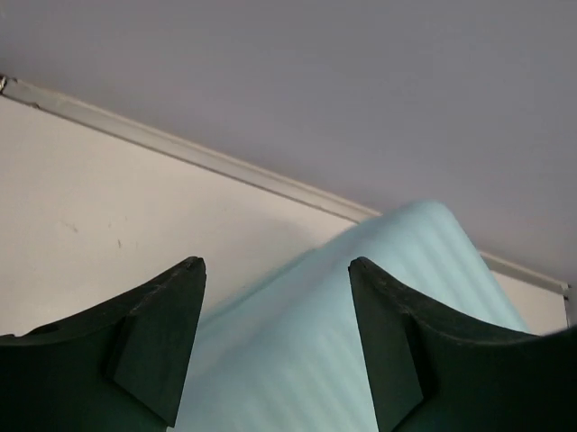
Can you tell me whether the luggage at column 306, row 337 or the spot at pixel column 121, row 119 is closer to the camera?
luggage at column 306, row 337
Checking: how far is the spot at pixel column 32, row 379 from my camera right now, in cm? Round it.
5
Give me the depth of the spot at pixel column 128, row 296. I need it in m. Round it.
0.10
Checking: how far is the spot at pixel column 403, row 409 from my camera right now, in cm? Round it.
8
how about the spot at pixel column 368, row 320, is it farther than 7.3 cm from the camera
yes
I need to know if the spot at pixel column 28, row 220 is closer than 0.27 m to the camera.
no
